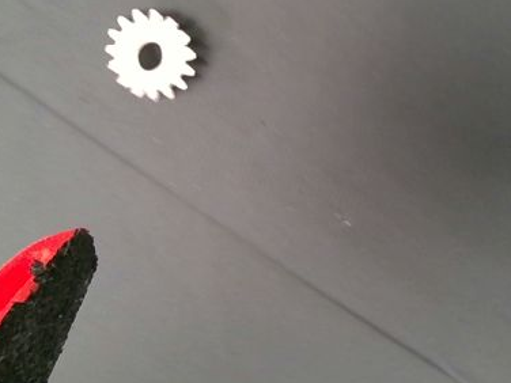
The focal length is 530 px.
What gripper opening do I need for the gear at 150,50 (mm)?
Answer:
39 millimetres
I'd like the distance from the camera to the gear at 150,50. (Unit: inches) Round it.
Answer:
10 inches
